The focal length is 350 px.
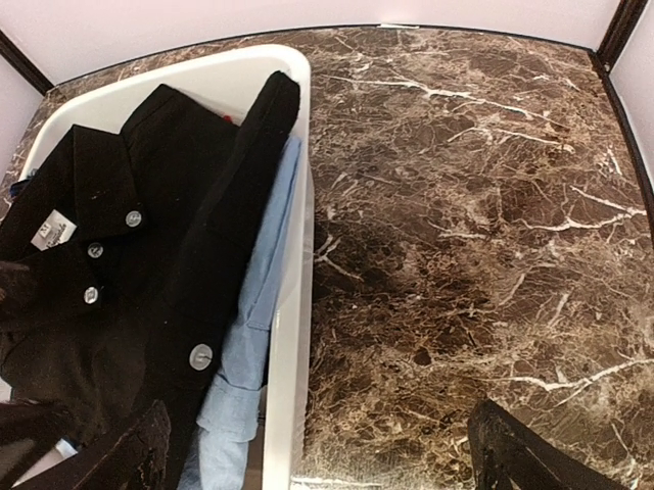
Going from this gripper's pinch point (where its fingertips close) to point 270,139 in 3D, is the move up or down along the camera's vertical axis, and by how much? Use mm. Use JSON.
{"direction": "up", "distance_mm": 99}

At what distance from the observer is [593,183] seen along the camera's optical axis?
0.319 meters

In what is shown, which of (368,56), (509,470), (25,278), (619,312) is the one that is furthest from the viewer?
(368,56)

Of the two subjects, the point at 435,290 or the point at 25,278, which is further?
the point at 435,290

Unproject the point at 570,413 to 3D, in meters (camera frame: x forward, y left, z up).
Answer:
(0.246, -0.240, -0.160)

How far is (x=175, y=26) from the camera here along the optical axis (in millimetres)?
509

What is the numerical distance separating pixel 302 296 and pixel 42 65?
882 mm

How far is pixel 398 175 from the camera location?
363mm

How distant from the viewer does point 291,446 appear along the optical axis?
0.139 m

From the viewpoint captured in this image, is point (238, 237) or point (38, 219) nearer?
point (238, 237)

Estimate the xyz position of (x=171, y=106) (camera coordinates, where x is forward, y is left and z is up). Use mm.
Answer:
(249, 118, 112)

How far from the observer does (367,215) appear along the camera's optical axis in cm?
35.3

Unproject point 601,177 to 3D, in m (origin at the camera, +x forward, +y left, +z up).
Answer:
(0.319, -0.340, 0.082)

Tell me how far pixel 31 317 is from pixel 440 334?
33.4cm

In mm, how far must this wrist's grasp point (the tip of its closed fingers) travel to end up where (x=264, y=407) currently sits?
76

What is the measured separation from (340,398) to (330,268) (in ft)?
0.406

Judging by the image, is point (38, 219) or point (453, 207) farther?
point (453, 207)

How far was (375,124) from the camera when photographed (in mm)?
391

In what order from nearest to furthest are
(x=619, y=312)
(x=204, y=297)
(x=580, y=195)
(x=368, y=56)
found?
(x=204, y=297) < (x=619, y=312) < (x=580, y=195) < (x=368, y=56)

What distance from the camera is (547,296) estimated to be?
29.0 cm

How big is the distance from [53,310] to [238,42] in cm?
49.1

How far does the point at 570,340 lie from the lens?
0.888ft

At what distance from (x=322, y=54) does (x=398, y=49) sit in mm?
108

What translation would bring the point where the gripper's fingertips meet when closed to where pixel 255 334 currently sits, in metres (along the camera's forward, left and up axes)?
(0.059, 0.028, 0.012)

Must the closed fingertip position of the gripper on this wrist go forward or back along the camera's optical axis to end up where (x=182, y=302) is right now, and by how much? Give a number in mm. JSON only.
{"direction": "forward", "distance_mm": 46}

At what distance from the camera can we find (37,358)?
0.618ft

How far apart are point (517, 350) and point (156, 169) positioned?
344 mm
